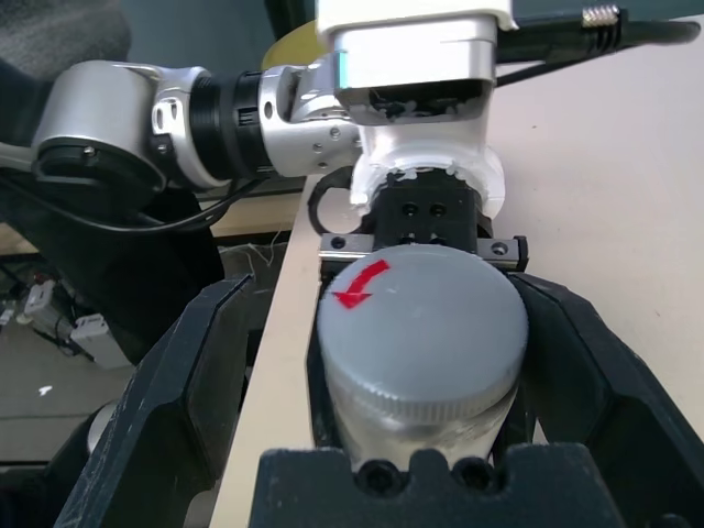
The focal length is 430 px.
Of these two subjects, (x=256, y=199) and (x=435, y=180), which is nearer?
(x=435, y=180)

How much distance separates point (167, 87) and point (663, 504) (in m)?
0.268

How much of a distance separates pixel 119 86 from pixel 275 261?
1072 mm

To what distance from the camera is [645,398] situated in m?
0.073

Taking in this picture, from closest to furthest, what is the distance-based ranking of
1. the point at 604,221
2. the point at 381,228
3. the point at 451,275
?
the point at 451,275 → the point at 381,228 → the point at 604,221

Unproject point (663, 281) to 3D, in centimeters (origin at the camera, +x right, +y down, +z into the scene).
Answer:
(21.7, 1.2, 29.3)

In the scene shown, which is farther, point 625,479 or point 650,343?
point 650,343

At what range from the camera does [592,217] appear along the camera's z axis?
13.59 inches

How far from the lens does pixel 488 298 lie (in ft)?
0.338

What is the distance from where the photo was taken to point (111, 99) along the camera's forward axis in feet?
0.788

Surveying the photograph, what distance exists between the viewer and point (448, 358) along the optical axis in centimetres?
9.3

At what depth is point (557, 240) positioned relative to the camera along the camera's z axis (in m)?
0.337

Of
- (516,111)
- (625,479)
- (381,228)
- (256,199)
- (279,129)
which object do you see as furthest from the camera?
(256,199)

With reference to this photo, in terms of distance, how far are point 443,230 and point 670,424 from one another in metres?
0.091

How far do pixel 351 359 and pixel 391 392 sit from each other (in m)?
0.011

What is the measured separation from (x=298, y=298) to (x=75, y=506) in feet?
0.906

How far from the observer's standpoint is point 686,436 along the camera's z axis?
0.221 ft

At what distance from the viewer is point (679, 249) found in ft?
1.009

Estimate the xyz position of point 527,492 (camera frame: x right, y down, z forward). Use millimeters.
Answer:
(24, 30, 56)

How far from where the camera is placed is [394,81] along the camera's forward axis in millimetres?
135

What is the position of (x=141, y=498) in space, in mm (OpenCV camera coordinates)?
(-33, 38, 70)

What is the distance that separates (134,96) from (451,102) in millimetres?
189

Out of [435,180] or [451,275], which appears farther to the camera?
[435,180]
